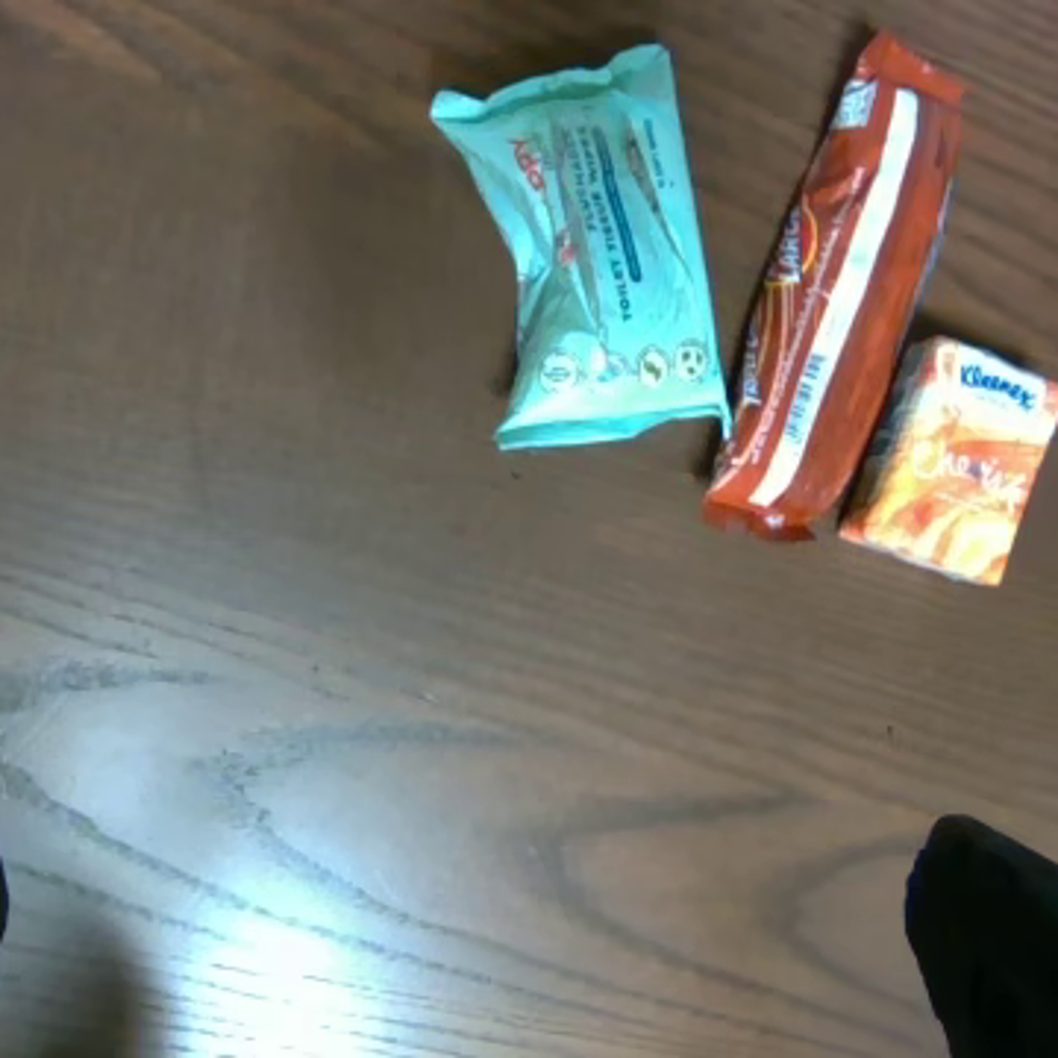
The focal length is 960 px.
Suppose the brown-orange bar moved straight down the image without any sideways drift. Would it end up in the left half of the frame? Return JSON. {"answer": "no"}
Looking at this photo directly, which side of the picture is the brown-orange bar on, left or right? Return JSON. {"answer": "right"}
